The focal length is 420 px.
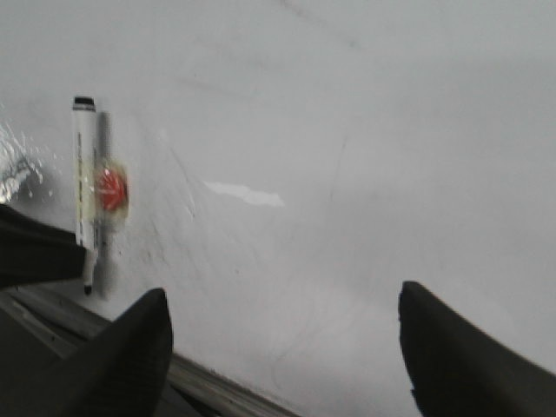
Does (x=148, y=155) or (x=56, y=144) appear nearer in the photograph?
(x=148, y=155)

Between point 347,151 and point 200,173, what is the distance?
0.106m

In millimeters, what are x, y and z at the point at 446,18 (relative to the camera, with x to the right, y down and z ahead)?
(80, -88, 209)

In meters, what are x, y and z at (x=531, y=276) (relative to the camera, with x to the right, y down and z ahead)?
(0.114, 0.035, 0.197)

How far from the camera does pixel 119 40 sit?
0.322 metres

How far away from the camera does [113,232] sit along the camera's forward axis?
32.8 centimetres

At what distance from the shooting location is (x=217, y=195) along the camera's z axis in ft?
0.921

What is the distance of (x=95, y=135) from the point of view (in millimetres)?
333

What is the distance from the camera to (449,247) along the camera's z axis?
21.2 centimetres

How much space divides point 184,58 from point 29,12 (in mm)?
196

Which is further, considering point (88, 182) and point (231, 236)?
point (88, 182)

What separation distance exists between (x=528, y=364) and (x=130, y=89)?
0.310 meters

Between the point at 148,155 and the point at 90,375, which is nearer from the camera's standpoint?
the point at 90,375

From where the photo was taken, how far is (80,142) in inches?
12.76

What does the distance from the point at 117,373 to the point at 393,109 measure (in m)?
0.185

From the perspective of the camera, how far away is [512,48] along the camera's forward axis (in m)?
0.196

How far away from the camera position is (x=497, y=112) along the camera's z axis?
0.199 meters

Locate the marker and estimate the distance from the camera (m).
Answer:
[83,166], 0.325 m
